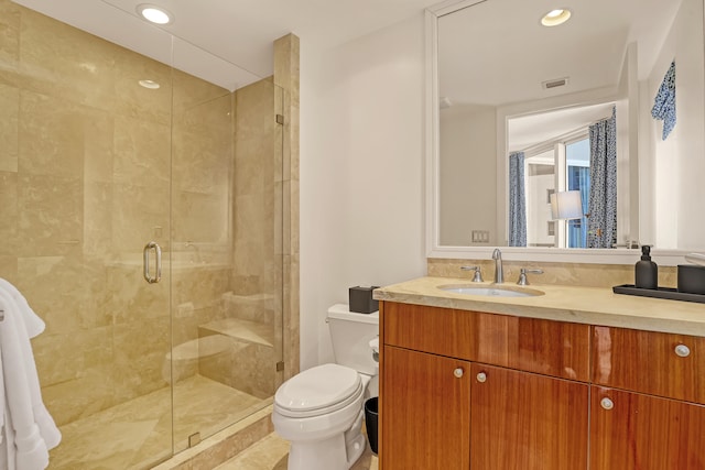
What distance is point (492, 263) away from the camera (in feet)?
5.54

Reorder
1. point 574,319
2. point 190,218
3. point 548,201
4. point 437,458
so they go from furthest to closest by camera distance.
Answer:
point 190,218 → point 548,201 → point 437,458 → point 574,319

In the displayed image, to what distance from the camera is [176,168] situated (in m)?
2.26

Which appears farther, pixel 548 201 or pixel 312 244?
pixel 312 244

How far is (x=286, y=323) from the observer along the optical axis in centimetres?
214

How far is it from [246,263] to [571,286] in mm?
1889

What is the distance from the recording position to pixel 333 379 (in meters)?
1.57

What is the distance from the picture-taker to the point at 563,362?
101 cm

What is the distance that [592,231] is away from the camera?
1.47m

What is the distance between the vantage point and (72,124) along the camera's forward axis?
188cm

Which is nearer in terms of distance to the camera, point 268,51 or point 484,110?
point 484,110

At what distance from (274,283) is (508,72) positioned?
181cm

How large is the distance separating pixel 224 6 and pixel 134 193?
1.25 meters

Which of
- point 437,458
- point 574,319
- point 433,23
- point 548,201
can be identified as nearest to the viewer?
point 574,319

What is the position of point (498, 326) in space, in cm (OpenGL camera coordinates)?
(48, -30, -112)

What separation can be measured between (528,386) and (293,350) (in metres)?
1.44

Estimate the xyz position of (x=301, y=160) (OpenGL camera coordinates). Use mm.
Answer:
(-337, 493, -2215)

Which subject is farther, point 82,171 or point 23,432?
point 82,171

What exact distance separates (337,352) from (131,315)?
4.45ft

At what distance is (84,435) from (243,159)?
1.83 meters

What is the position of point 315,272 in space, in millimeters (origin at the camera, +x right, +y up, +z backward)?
(-249, -253, -2273)

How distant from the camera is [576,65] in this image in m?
1.52

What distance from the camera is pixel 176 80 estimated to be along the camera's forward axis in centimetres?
215
